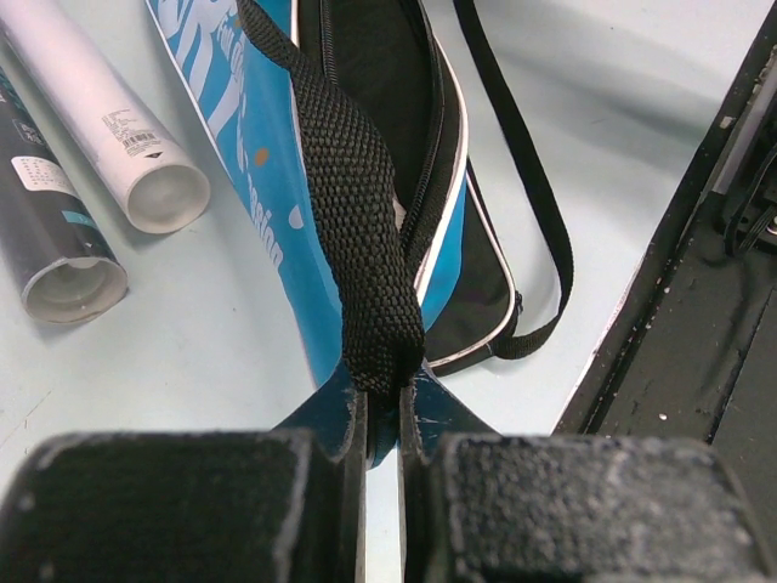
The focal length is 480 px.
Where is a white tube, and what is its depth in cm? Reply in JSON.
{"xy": [149, 175], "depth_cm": 34.1}
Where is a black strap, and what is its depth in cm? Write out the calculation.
Pixel: (349, 167)
Edges: (311, 198), (393, 173)
Size in the image = sqrt((393 - 311)^2 + (198 - 173)^2) = 86 px
Real size ≈ 2.0 cm
Distance from the camera = focal length * real size / size in the image = 480 * 2.0 / 86 = 11.2 cm
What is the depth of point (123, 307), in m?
0.362
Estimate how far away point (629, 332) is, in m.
0.326
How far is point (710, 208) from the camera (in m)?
0.358
